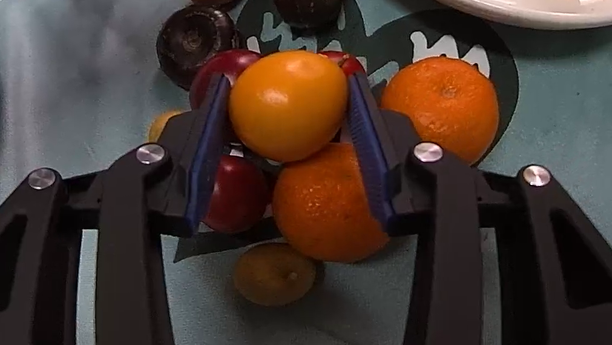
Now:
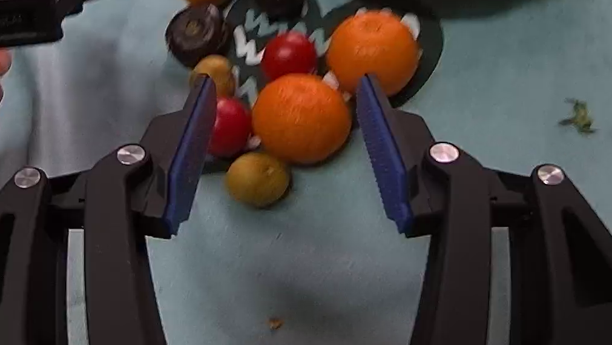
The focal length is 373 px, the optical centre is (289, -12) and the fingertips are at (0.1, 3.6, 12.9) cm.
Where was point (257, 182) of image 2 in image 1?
[276, 288]
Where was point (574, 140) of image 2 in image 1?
out of view
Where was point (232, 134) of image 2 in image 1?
[245, 205]
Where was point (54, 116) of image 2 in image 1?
[22, 130]
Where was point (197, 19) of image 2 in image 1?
[200, 27]
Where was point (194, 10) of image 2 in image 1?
[196, 11]
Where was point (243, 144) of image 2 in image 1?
[258, 217]
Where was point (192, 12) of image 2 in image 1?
[194, 15]
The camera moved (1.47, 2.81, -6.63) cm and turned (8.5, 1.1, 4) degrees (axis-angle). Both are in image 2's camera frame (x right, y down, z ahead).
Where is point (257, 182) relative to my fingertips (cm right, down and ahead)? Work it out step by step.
In image 1: (276, 288)
Lens distortion: too large to triangulate
Estimated depth: about 14.4 cm
Right of the camera: about -1.4 cm
Down from the camera: about 8.3 cm
Offset = (right, down, depth) - fingertips = (-1.4, 8.3, 14.4) - (0.1, 3.6, 12.9) = (-1.5, 4.7, 1.5) cm
Would closing now pinch that exact spot? no
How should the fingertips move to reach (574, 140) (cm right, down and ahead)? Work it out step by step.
In image 1: out of view, so can't triangulate
Estimated depth: about 12.7 cm
Right of the camera: about 13.5 cm
Down from the camera: about 7.2 cm
Offset = (right, down, depth) - fingertips = (13.5, 7.2, 12.7) - (0.1, 3.6, 12.9) = (13.4, 3.6, -0.2) cm
Would closing now pinch that exact spot? no
